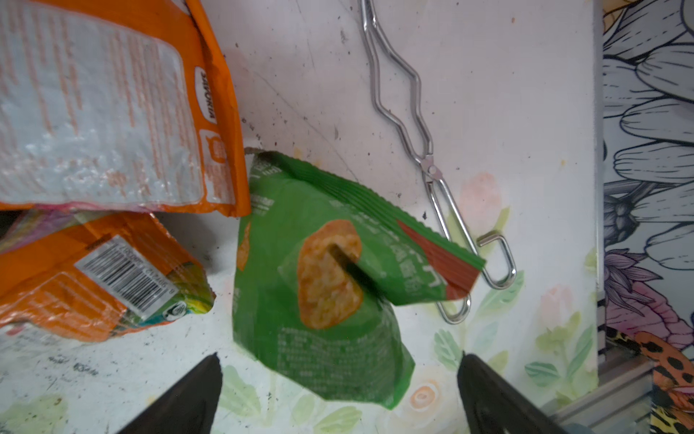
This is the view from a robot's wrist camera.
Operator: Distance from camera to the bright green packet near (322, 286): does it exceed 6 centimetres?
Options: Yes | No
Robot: Yes
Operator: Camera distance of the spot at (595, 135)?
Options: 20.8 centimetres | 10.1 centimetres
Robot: 20.8 centimetres
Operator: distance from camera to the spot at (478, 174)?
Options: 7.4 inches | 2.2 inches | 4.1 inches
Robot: 7.4 inches
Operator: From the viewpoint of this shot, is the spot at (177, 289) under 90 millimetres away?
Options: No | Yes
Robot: No
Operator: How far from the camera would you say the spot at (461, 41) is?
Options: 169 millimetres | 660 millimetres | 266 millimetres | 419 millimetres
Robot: 169 millimetres
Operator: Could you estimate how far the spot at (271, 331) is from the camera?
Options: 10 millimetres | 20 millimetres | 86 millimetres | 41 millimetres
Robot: 86 millimetres
